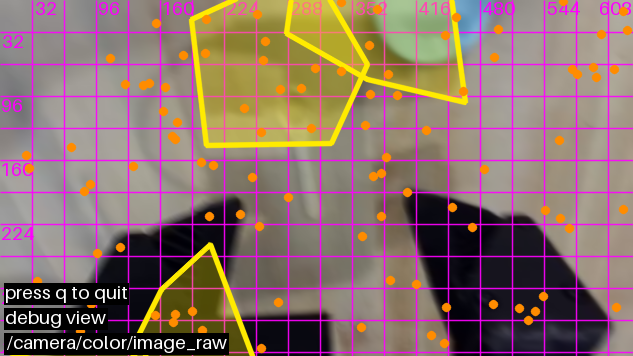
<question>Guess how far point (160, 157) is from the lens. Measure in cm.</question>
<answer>27.6</answer>
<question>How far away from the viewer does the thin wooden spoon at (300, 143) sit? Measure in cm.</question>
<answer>28.1</answer>
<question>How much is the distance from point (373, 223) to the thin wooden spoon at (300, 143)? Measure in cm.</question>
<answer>10.0</answer>
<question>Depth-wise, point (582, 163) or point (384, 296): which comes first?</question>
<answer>point (582, 163)</answer>
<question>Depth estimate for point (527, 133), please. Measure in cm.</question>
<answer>29.5</answer>
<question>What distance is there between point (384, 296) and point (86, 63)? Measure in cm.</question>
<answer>31.7</answer>
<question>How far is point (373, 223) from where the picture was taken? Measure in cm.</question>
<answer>32.0</answer>
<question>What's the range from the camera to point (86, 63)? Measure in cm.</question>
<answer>24.3</answer>
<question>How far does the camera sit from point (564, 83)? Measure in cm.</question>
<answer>27.9</answer>
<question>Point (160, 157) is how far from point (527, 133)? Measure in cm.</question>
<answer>29.2</answer>
